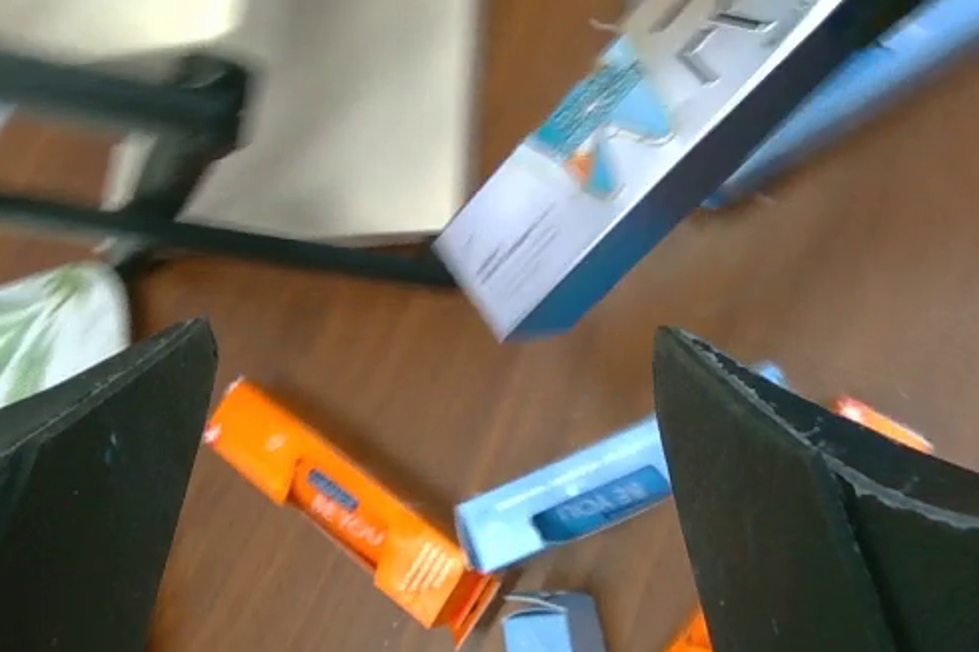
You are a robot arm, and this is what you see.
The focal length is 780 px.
Which one is deeper in the image, the leaf-printed white tray or the orange carton at <417, 567>? Tell me briefly.
=> The leaf-printed white tray.
longest dimension the orange carton at <417, 567>
Tell me briefly.
=> Estimated 17.3 cm.
